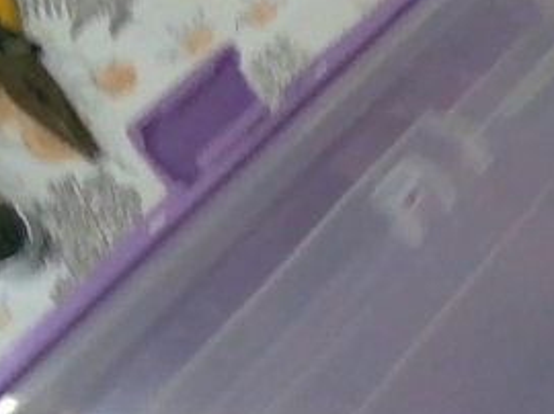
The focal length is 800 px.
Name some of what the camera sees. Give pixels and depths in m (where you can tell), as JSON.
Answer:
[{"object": "lid", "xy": [499, 312]}, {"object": "box", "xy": [183, 130], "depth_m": 0.282}]

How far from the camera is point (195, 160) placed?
0.932 ft

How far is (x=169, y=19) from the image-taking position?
41.7cm

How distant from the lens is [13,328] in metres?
0.342

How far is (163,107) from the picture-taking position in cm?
27.8

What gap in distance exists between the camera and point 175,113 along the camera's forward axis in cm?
27.9

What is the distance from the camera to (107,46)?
0.411 meters

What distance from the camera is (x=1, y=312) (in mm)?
346

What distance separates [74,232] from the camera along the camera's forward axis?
0.362 metres
